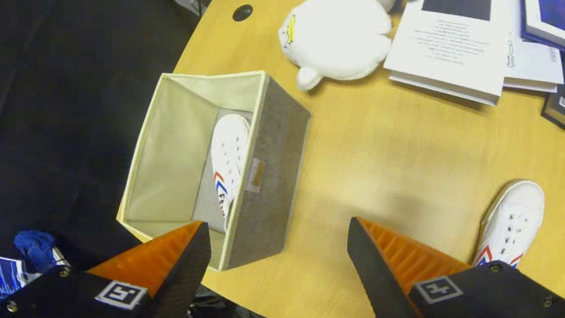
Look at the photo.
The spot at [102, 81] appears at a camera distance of 0.83 metres.
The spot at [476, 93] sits 0.29 metres from the camera.
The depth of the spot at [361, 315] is 0.37 metres.
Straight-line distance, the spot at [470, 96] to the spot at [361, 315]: 0.40 metres.
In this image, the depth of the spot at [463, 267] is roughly 0.09 metres.
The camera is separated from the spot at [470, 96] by 0.30 metres.
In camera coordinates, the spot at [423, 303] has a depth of 0.07 metres.
